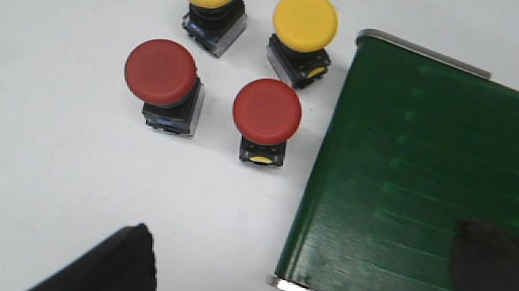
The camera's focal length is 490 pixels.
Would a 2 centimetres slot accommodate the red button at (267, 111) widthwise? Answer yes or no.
No
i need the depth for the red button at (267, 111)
Close to 270 millimetres.
